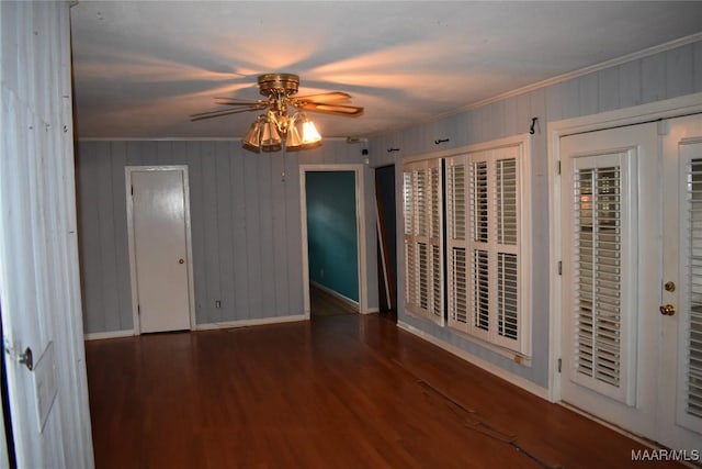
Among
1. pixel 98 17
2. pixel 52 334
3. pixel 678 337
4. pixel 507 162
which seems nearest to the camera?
pixel 52 334

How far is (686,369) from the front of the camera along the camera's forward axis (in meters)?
2.92

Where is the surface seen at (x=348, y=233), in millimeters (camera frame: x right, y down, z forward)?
(-42, -17, 8117)

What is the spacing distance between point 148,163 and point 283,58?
390 cm

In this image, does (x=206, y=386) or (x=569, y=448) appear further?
(x=206, y=386)

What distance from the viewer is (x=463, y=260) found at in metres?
4.80

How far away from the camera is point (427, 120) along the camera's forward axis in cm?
530

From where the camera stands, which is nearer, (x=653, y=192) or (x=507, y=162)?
(x=653, y=192)

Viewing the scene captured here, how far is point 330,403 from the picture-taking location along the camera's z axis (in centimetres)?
400

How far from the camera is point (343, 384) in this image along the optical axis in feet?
14.4

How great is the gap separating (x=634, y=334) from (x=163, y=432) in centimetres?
315

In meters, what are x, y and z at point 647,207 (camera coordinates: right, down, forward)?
(1.74, -0.16, 3.08)

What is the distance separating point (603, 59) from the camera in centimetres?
319

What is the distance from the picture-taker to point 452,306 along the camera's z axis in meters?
5.00

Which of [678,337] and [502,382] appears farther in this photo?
[502,382]

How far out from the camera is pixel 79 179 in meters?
5.96

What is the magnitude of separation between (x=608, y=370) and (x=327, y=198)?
605cm

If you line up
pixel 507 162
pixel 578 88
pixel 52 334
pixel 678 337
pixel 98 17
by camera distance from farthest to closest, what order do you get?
pixel 507 162 > pixel 578 88 > pixel 678 337 > pixel 98 17 > pixel 52 334

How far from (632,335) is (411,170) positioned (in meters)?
2.96

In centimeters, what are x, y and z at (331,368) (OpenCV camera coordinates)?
(-18, 124, 485)

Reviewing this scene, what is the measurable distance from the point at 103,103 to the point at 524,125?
327 centimetres

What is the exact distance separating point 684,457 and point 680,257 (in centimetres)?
113

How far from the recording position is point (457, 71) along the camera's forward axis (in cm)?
339
